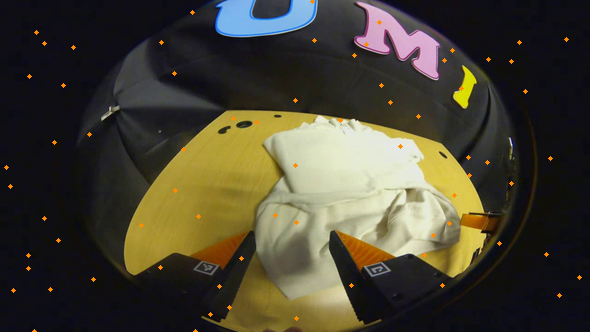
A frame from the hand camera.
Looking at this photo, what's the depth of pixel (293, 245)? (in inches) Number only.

6.7

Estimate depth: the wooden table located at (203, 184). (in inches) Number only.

9.5

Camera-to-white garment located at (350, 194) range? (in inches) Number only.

8.9

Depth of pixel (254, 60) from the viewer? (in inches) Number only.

12.0

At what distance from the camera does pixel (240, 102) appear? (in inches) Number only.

18.4

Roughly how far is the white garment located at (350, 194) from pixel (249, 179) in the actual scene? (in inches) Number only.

7.0

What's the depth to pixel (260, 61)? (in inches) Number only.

12.2

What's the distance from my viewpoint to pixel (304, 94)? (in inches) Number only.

16.8

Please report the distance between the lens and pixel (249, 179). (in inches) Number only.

10.2

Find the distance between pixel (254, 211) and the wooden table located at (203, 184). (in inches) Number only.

4.9

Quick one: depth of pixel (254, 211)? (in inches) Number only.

8.3

